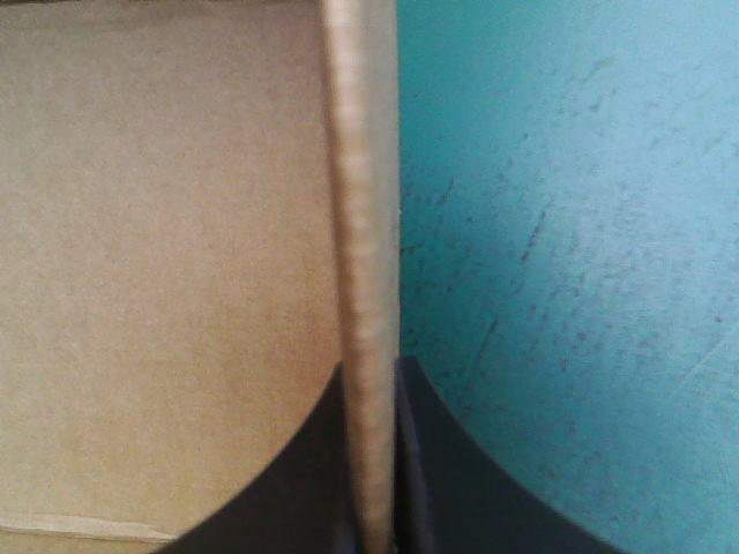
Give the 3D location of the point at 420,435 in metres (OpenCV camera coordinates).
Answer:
(0.008, 0.028, 0.087)

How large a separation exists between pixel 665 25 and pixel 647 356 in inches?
5.88

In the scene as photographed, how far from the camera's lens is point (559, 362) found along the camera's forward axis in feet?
0.828

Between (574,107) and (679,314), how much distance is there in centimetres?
10.4

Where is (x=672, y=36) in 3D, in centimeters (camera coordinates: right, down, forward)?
(13.7, -9.7, 26.0)

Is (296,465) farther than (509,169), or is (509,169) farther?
(509,169)

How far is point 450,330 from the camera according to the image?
10.70 inches

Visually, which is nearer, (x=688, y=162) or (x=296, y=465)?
(x=296, y=465)

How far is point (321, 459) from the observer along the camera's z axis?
0.265 ft

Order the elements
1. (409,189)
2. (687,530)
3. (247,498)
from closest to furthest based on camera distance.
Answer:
(247,498), (687,530), (409,189)

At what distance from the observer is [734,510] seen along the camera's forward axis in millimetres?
220

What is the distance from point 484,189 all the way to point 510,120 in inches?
1.44

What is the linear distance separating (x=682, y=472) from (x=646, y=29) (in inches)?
7.62

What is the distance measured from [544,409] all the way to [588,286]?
57 mm

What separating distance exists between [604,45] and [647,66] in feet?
0.072

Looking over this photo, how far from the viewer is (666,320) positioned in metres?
0.241

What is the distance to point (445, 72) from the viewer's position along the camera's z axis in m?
0.298

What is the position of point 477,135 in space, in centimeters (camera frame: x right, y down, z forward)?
(5.4, -5.7, 28.5)

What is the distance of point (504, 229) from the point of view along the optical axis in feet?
0.892

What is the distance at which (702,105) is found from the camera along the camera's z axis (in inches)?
9.88

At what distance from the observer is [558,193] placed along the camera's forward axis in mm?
266

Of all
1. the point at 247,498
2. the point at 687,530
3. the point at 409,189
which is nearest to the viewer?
the point at 247,498
